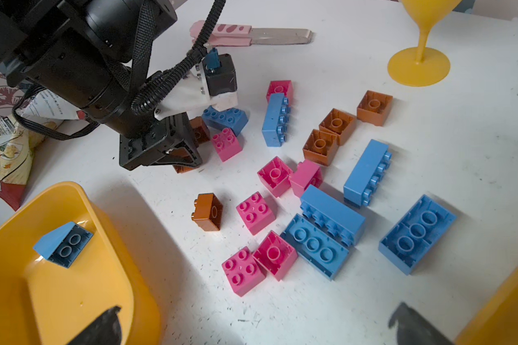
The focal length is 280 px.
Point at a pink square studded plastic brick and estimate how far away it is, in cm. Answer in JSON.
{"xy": [253, 210], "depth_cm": 30.8}
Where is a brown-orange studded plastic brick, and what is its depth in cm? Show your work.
Location: (374, 107)
Edges: (369, 122), (378, 92)
Apparent size = √((378 - 369)² + (122 - 92)²) = 31 px
True size ≈ 4.1 cm
Distance = focal length × true size / apparent size = 280 × 4.1 / 31 = 37.0 cm
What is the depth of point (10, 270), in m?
0.35
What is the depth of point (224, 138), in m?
0.38
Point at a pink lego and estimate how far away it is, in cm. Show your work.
Location: (242, 269)
Edges: (231, 257), (253, 287)
Apparent size = √((253 - 231)² + (287 - 257)²) = 37 px
True size ≈ 3.5 cm
Distance = focal length × true size / apparent size = 280 × 3.5 / 37 = 26.5 cm
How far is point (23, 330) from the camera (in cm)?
31.8
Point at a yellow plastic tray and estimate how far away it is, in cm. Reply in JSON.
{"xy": [26, 304], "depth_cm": 34.2}
